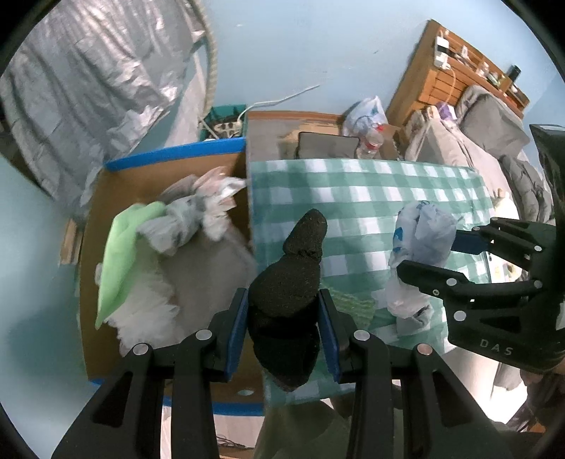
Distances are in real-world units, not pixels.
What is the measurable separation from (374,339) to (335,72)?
131.3 centimetres

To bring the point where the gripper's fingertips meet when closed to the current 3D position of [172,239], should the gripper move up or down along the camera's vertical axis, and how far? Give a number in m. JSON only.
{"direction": "up", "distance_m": 0.033}

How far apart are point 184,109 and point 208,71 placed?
0.889 feet

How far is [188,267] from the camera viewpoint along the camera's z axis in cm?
21.3

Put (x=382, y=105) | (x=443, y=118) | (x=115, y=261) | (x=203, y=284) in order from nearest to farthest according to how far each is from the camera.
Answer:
(x=115, y=261), (x=203, y=284), (x=443, y=118), (x=382, y=105)

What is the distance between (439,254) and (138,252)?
0.822 ft

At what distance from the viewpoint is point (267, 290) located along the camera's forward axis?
0.339 ft

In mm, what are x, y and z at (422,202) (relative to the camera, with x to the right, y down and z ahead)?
(112, -28, 143)

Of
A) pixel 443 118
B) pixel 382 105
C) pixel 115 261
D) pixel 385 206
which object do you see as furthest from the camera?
pixel 382 105

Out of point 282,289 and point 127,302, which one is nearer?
point 282,289

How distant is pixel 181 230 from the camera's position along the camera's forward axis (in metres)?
0.19

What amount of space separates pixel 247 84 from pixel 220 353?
4.323 feet

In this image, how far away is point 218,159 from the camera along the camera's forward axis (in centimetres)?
26.2

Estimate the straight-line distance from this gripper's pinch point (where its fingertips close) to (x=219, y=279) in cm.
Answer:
8.4

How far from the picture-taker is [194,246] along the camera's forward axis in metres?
0.22

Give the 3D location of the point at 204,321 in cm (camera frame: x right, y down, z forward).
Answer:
(-7.0, 7.6, 17.8)

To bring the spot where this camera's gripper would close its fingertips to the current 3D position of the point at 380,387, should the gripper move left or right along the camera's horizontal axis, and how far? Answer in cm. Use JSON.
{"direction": "right", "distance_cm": 3.0}

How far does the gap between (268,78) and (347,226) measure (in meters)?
1.10

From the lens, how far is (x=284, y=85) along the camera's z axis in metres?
1.03

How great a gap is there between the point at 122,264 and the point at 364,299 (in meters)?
0.30

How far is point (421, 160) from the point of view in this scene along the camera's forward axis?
36.30 inches

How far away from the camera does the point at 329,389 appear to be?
0.812 ft

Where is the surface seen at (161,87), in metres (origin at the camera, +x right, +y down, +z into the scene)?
(-0.295, -0.370, 0.377)

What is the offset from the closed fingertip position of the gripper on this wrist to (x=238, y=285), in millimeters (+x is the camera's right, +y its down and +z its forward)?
(-37, 7, 52)

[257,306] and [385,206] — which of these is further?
[385,206]

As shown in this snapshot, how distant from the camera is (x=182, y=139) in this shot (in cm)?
86.0
